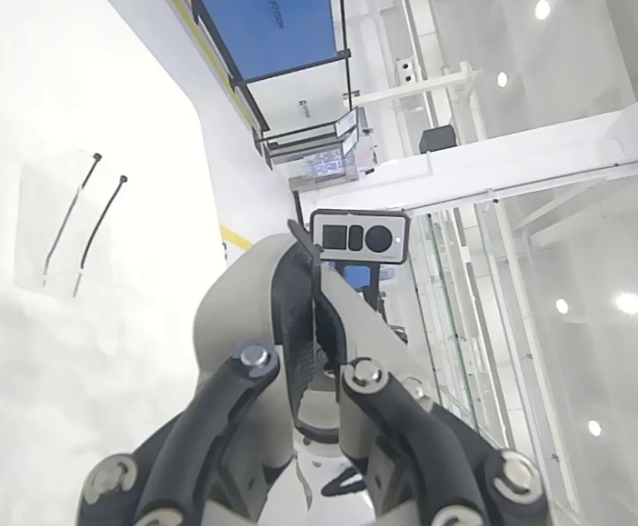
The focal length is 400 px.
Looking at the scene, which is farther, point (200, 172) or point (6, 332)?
point (200, 172)

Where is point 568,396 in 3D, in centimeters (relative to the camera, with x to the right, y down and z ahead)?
(248.0, 131.6, 424.3)

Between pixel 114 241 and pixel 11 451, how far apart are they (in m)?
0.186

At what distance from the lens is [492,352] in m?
4.756

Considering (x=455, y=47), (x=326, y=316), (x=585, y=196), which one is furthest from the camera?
(x=455, y=47)

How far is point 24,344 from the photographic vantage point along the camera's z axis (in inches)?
9.91

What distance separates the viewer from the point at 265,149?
3.053 m

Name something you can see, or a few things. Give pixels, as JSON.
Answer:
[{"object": "clear sheet", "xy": [36, 241]}, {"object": "thin black zip tie", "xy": [301, 241]}]

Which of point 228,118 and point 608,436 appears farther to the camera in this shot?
point 608,436

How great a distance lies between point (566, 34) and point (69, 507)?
440.6 centimetres

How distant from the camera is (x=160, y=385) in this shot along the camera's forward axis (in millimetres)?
399

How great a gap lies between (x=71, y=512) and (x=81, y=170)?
0.254 m

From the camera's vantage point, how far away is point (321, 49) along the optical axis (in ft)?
7.724

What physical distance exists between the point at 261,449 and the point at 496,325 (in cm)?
512.9

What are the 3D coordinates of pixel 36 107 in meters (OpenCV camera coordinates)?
(-0.211, -0.116, 0.287)

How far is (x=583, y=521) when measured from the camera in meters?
4.270

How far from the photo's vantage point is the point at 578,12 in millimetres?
3302

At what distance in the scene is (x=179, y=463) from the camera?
2.64 inches
